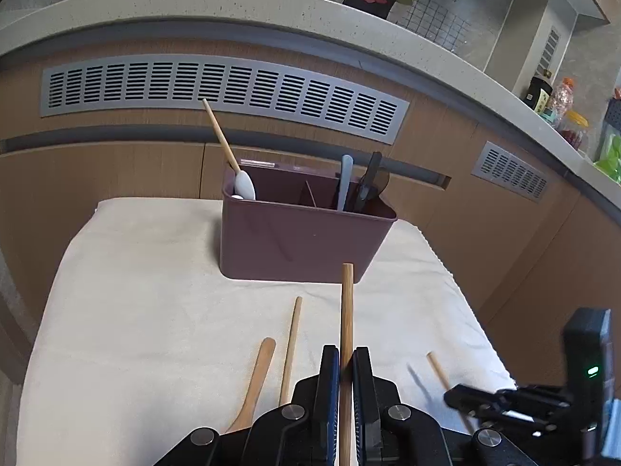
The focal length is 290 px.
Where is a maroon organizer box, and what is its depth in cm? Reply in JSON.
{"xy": [288, 235], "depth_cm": 28.8}
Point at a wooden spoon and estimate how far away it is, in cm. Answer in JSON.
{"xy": [240, 421], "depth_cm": 19.8}
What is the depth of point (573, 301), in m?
0.612
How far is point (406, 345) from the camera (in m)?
0.320
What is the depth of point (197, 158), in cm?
37.0
